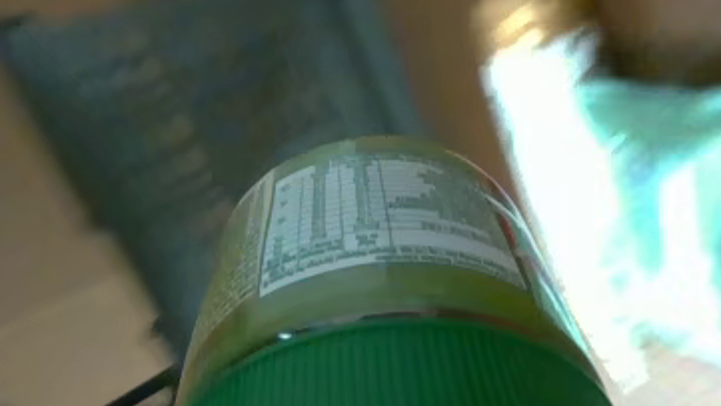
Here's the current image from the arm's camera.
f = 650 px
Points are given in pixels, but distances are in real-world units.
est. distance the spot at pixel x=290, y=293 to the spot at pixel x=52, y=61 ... 45.2 cm
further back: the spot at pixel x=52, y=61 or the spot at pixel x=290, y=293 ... The spot at pixel x=52, y=61
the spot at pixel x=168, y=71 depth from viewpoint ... 50.6 cm
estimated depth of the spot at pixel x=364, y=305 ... 7.9 cm
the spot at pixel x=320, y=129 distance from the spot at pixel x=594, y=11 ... 29.0 cm
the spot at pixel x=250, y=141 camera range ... 53.0 cm
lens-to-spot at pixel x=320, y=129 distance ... 55.2 cm
